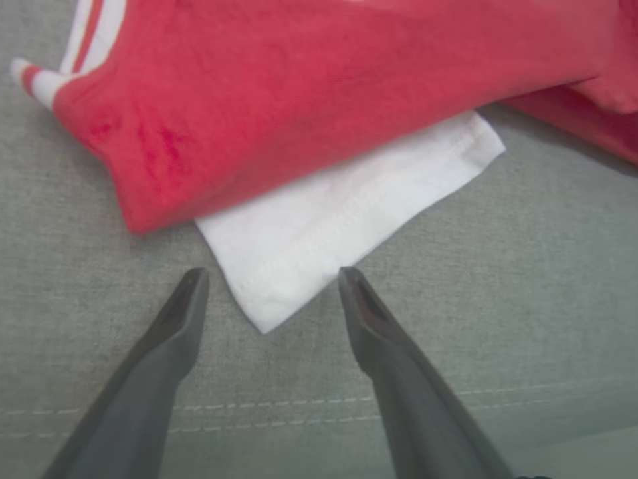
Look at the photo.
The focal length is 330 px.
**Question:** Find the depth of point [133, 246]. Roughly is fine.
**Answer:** Roughly 9 centimetres.

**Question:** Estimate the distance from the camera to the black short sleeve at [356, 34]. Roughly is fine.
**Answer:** I can't see the black short sleeve here.

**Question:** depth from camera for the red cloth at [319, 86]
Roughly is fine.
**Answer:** Roughly 10 centimetres.

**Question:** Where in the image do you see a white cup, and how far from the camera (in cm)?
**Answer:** I can't find the white cup in this picture.

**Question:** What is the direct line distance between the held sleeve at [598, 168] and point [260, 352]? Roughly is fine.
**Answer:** I don't see the held sleeve anywhere in the frame.

